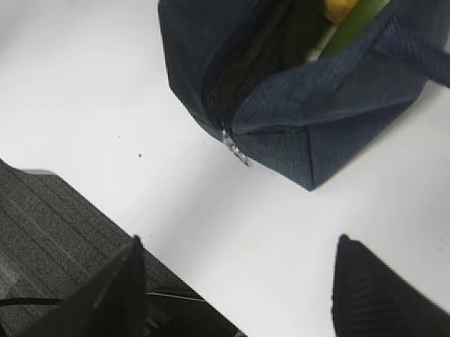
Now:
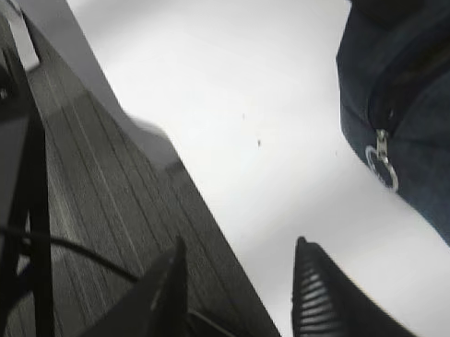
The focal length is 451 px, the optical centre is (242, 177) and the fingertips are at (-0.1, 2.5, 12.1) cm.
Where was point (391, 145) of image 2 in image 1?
[234, 138]
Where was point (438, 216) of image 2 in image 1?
[287, 172]
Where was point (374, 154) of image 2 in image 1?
[227, 145]
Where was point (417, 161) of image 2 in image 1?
[257, 145]
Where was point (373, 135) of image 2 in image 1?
[219, 134]
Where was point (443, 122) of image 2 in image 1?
[260, 121]
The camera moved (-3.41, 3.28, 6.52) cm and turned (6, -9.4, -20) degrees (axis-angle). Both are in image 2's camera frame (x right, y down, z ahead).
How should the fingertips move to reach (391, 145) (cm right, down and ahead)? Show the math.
Match in image 1: (234, 138)
Lens distortion: small
Corrected for the turn = (234, 138) rotated by (-6, 9.4, 20) degrees = (313, 197)
Shift in x = 313 − 391 = -78 px
Pixels from centre = 313 − 242 = 71 px
Depth = (focal length × move right − pixels from centre × move ahead) / shift = (451 × (-3.41) − 71 × 6.52) / (-78) = (-1537.91 − 462.92) / (-78) = -2000.83 / (-78) = 25.7 cm
Right of the camera = (x − centre x) × depth / focal length = (391 − 242) × 25.7 / 451 = 8.5 cm
Down from the camera = (y − centre y) × depth / focal length = (145 − 177) × 25.7 / 451 = -1.8 cm
Offset = (right, down, depth) − fingertips = (8.5, -1.8, 25.7) − (-0.1, 2.5, 12.1) = (8.6, -4.3, 13.6) cm
Would closing now pinch that exact spot? no
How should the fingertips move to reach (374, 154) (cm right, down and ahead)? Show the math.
Match in image 1: (227, 145)
Lens distortion: small
Corrected for the turn = (227, 145) rotated by (-6, 9.4, 20) degrees = (304, 201)
Shift in x = 304 − 374 = -70 px
Pixels from centre = 304 − 242 = 62 px
Depth = (focal length × move right − pixels from centre × move ahead) / shift = (451 × (-3.41) − 62 × 6.52) / (-70) = (-1537.91 − 404.24) / (-70) = -1942.15 / (-70) = 27.7 cm
Right of the camera = (x − centre x) × depth / focal length = (374 − 242) × 27.7 / 451 = 8.1 cm
Down from the camera = (y − centre y) × depth / focal length = (154 − 177) × 27.7 / 451 = -1.4 cm
Offset = (right, down, depth) − fingertips = (8.1, -1.4, 27.7) − (-0.1, 2.5, 12.1) = (8.2, -3.9, 15.6) cm
Would closing now pinch that exact spot? no
